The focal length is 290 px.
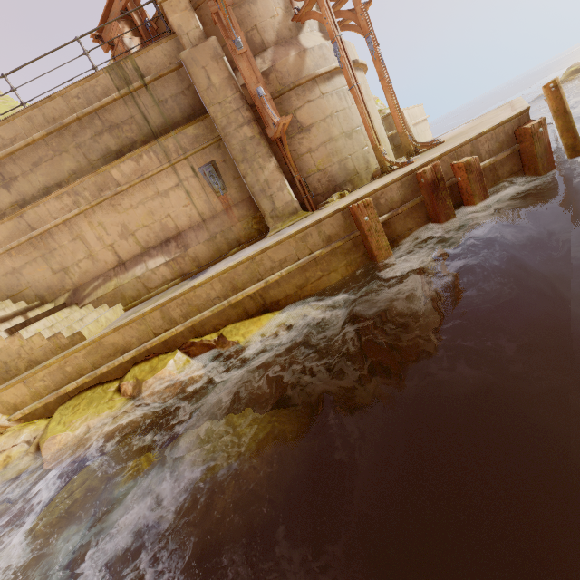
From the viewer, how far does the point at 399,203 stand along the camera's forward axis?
683cm

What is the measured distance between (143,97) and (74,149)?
7.95 ft

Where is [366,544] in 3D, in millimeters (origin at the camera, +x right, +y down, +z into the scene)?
(739, 2453, 2799)

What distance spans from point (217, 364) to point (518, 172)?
8.68 m

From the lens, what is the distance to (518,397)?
337cm

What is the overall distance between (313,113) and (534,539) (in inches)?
370

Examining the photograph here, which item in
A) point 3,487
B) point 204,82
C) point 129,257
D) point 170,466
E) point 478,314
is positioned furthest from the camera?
point 129,257

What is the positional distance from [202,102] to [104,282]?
19.7 feet

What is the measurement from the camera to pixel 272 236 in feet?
27.0

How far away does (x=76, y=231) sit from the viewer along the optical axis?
8.47 meters

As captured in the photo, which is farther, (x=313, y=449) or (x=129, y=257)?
(x=129, y=257)

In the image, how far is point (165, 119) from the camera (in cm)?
831

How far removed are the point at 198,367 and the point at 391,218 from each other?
566cm

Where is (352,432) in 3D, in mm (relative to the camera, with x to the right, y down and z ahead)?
(791, 1820, 3697)

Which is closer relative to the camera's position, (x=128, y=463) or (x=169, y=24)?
(x=128, y=463)

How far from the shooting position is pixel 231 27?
280 inches

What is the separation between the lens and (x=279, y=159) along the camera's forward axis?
872 cm

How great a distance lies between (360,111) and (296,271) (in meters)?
5.15

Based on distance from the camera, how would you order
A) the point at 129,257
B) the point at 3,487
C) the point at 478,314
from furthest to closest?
the point at 129,257, the point at 3,487, the point at 478,314

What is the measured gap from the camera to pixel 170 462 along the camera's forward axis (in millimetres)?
4340

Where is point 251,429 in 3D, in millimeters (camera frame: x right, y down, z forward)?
(-551, 1992, 4152)

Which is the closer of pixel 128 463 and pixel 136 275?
pixel 128 463

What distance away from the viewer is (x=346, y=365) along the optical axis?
17.8ft
